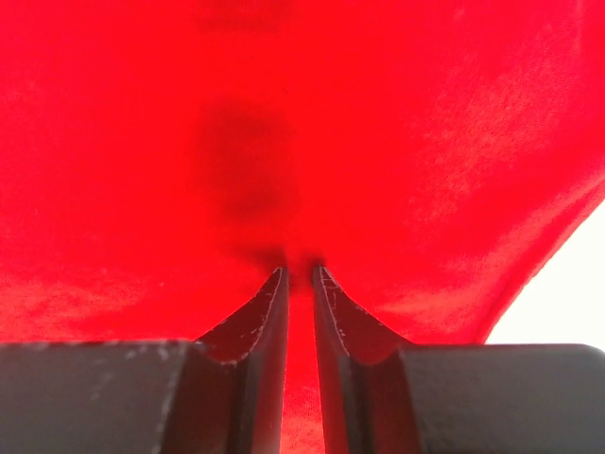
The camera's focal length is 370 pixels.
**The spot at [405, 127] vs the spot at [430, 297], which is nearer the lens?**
spot at [405, 127]

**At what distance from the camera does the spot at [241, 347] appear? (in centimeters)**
7.3

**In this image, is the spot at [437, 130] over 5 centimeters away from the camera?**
Yes.

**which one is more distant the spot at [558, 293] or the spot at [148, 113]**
spot at [558, 293]

